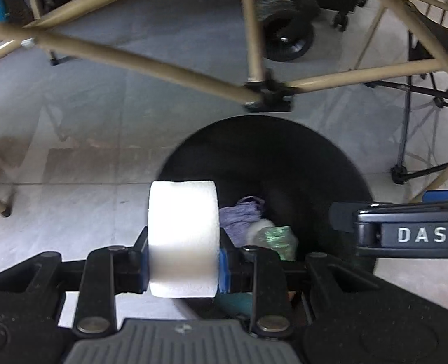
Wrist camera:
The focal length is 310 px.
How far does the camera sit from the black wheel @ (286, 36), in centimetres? It's about 69.7 centimetres away.
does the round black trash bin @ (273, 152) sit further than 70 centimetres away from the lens No.
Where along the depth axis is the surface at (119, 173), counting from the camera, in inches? That's 22.2 inches.
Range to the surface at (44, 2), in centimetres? Roughly 54.3 centimetres.
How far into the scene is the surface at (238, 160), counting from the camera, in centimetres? Maybe 37.6 centimetres.
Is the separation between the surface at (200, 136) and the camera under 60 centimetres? Yes.
